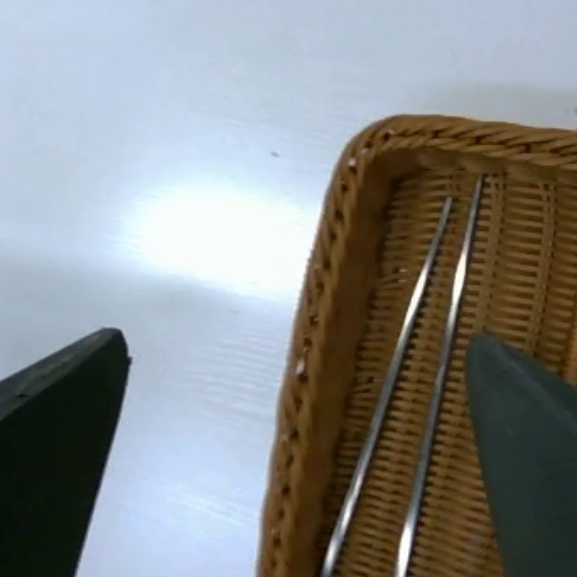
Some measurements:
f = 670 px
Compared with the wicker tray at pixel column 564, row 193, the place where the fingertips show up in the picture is lower.
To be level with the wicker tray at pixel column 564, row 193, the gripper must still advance 0.17 m.
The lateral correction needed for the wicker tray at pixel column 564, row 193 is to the right.
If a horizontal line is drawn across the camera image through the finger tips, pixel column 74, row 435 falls below it.
